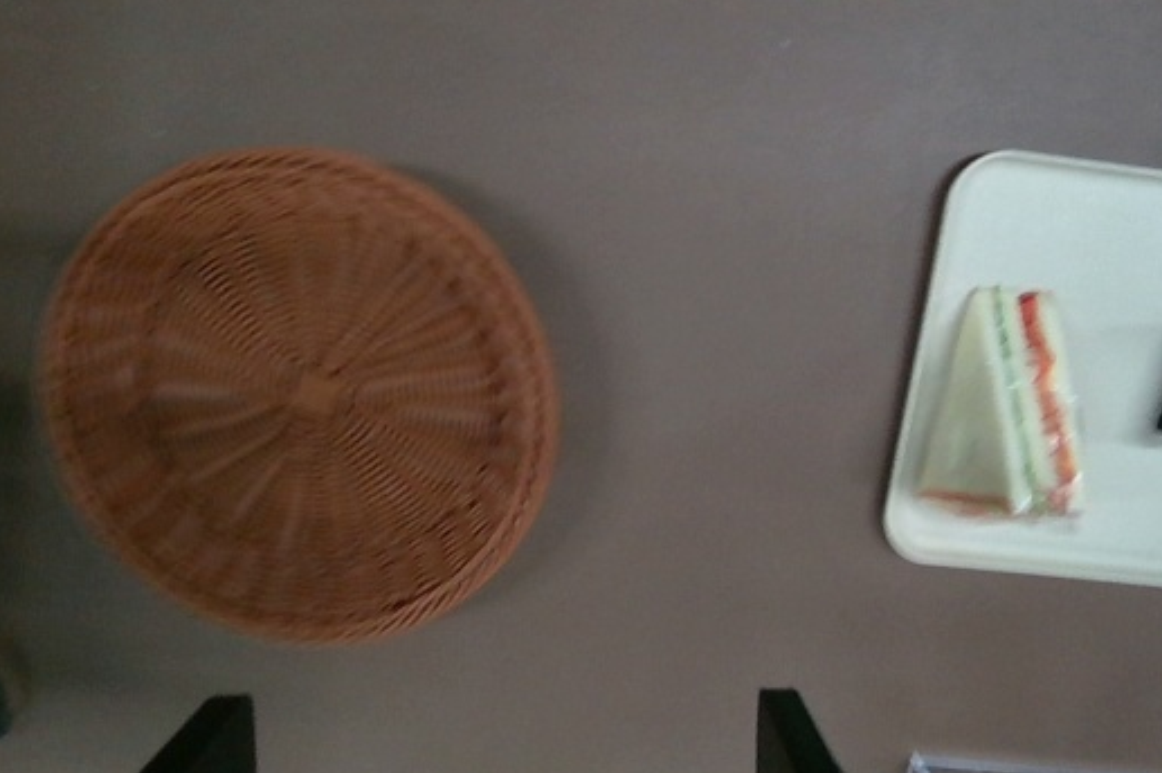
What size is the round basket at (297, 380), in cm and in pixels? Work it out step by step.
Physical size ≈ 29.1 cm
Edges: (43, 395), (556, 395)
Size in pixels = 556 − 43 = 513 px
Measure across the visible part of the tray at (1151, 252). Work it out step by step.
Physical size ≈ 27.1 cm
Edges: (1111, 581), (1151, 169)
Size in pixels = √((1151 − 1111)² + (581 − 169)²) = 414 px
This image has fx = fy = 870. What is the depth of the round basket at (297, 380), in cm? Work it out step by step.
Distance from the camera = focal length × physical size / size in pixels = 870 × 29.1 / 513 = 49.4 cm
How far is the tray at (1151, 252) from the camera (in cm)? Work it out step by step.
Distance from the camera = focal length × physical size / size in pixels = 870 × 27.1 / 414 = 56.9 cm
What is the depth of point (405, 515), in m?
0.549
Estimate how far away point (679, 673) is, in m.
0.595
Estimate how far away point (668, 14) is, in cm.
50.3
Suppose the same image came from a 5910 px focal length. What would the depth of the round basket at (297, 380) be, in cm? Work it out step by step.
Distance from the camera = focal length × physical size / size in pixels = 5910 × 29.1 / 513 = 335.2 cm
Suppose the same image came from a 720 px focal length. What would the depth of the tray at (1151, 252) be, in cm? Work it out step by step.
Distance from the camera = focal length × physical size / size in pixels = 720 × 27.1 / 414 = 47.1 cm
